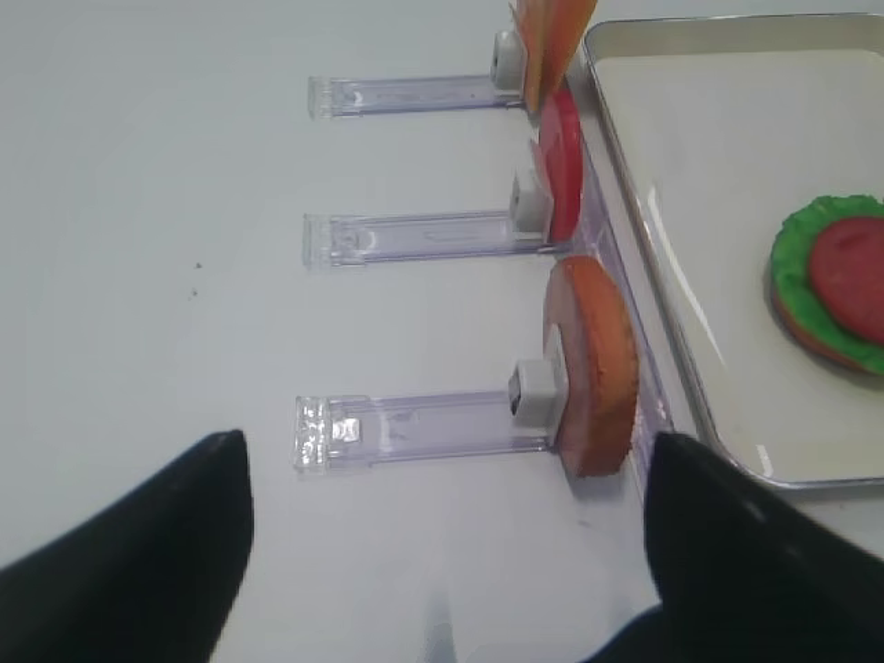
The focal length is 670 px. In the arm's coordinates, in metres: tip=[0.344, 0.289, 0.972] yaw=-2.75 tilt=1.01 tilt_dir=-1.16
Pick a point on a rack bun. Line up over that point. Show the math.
Rack bun: at (598, 362)
Spot straight below the gripper: (460, 655)
Offset right in the image ≈ 0.056 m
Offset up in the image ≈ 0.084 m
Image right, in the arm's axes = (cos(yaw), sin(yaw)) = (cos(-2.75), sin(-2.75)) = (-0.924, -0.382)
Image up, in the arm's axes = (-sin(yaw), cos(yaw)) = (0.382, -0.924)
Move = offset right × image right + offset up × image up = 0.056 × (-0.924, -0.382) + 0.084 × (0.382, -0.924) = (-0.020, -0.099) m
Target = tip + move = (0.344, 0.289) + (-0.020, -0.099) = (0.324, 0.190) m
Length of the move = √((-0.020)² + (-0.099)²) = 0.101 m
Already lined up (within 0.02 m)? 0.101 ≥ 0.02, so no
